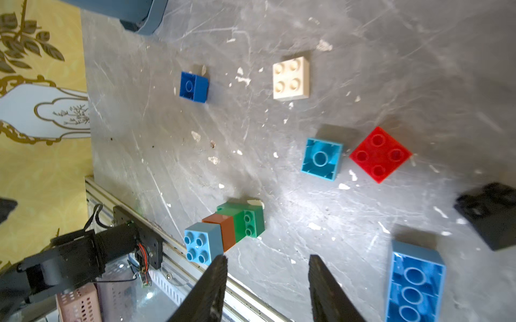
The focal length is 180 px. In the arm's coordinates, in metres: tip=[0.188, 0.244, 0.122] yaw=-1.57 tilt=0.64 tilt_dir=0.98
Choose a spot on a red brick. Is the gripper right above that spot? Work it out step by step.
Red brick: pixel (380, 155)
Spot straight below the gripper: (322, 201)
Gap right in the picture: about 0.048 m
Gap up in the picture: about 0.050 m
Picture right, in the arm's axes = (cos(yaw), sin(yaw)) = (cos(-1.57), sin(-1.57)) = (0.001, -1.000)
Picture up, in the arm's axes = (-sin(yaw), cos(yaw)) = (1.000, 0.001)
Move = gap right * picture right + gap up * picture up = 0.048 * (0.001, -1.000) + 0.050 * (1.000, 0.001) = (0.050, -0.048) m
Target = tip + move = (0.188, 0.244) + (0.050, -0.048) = (0.238, 0.196) m
Distance to move = sqrt(0.050^2 + (-0.048)^2) = 0.069 m
Lined up (within 0.02 m)? 0.069 >= 0.02, so no
